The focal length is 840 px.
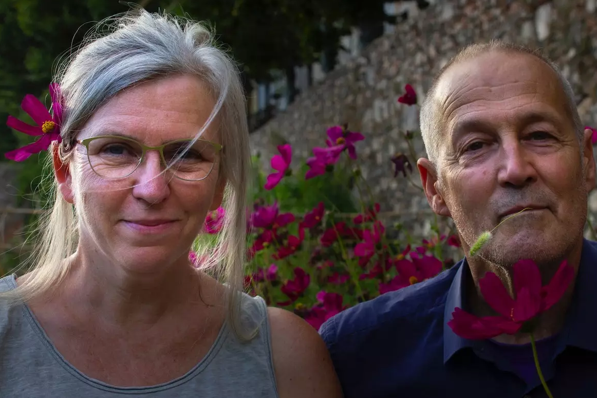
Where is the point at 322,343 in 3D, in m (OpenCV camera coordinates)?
(0.05, 0.32, 1.85)

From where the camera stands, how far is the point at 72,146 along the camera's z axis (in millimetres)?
1767

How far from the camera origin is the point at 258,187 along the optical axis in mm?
5636

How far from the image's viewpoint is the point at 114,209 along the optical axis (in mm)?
1655

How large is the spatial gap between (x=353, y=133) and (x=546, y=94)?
1.12 metres

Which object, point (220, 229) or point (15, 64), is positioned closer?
point (220, 229)

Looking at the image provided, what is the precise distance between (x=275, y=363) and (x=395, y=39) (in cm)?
728

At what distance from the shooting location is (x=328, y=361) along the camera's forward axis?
1826 millimetres

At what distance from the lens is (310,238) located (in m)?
3.44

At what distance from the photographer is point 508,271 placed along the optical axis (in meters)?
1.64

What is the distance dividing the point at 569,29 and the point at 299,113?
761 cm

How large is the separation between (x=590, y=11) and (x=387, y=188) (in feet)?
11.7

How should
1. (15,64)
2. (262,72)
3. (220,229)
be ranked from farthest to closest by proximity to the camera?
(15,64) > (262,72) > (220,229)

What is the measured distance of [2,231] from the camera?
5406 mm

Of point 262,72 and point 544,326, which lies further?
point 262,72

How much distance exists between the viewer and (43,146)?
6.20 ft

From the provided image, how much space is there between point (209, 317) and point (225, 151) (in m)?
0.36

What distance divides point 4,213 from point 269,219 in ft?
10.7

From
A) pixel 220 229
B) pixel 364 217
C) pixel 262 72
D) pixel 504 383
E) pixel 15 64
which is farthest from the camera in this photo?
pixel 15 64

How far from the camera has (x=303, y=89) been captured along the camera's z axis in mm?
24612

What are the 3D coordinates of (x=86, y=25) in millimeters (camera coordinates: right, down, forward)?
(-6079, -4968, 24495)

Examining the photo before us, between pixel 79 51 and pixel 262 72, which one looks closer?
pixel 79 51

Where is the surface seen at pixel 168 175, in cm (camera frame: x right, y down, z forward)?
(-25, -5, 165)
